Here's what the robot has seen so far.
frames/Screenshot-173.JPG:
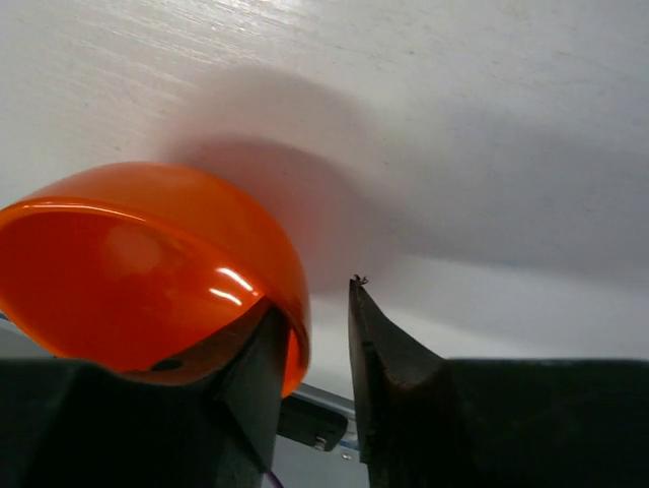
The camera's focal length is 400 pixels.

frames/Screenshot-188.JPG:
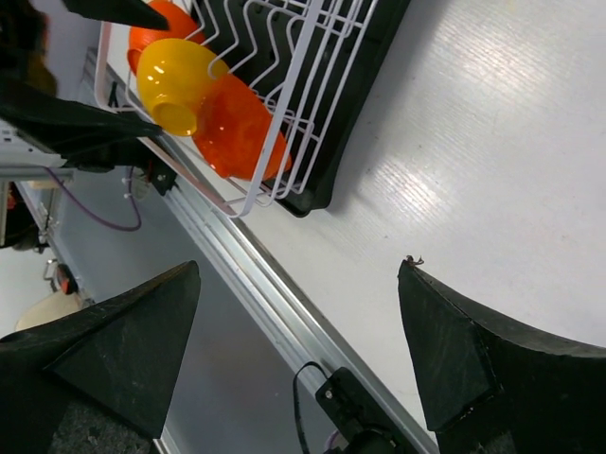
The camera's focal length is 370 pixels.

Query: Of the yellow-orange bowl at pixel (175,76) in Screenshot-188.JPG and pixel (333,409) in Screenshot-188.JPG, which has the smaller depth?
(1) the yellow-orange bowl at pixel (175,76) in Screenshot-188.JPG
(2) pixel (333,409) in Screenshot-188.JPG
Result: (1) the yellow-orange bowl at pixel (175,76) in Screenshot-188.JPG
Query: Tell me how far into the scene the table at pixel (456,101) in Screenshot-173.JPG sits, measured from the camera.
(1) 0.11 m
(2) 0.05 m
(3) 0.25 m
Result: (1) 0.11 m
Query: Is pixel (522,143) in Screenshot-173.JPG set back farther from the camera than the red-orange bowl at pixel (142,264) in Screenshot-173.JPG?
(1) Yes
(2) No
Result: (2) No
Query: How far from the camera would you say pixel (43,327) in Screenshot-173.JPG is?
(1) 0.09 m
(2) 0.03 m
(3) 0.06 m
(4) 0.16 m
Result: (4) 0.16 m
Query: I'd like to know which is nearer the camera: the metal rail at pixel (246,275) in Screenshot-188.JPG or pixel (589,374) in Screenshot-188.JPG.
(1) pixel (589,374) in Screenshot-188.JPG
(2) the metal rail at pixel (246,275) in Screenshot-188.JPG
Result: (1) pixel (589,374) in Screenshot-188.JPG
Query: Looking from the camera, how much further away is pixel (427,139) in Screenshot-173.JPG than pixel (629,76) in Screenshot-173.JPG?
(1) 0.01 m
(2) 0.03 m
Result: (2) 0.03 m
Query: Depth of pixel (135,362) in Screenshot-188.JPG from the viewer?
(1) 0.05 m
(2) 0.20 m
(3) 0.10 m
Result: (3) 0.10 m
